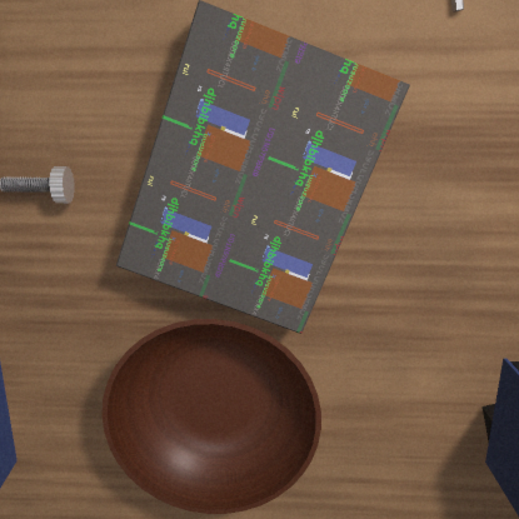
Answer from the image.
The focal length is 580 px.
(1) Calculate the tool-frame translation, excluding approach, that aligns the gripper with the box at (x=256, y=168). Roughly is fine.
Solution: 3 millimeters right, 17 millimeters up
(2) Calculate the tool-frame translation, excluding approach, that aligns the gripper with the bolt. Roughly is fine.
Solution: 101 millimeters left, 8 millimeters up
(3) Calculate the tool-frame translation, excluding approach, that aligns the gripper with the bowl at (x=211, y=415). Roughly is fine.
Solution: 23 millimeters left, 133 millimeters down
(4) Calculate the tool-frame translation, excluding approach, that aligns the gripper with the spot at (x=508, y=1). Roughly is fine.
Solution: 124 millimeters right, 93 millimeters up
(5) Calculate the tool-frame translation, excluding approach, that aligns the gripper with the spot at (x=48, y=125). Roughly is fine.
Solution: 108 millimeters left, 35 millimeters up
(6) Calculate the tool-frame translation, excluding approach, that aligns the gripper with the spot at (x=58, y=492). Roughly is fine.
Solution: 125 millimeters left, 195 millimeters down
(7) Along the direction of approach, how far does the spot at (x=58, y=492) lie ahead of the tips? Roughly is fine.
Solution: approximately 213 millimeters
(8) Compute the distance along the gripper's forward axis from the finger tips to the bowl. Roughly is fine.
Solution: approximately 208 millimeters
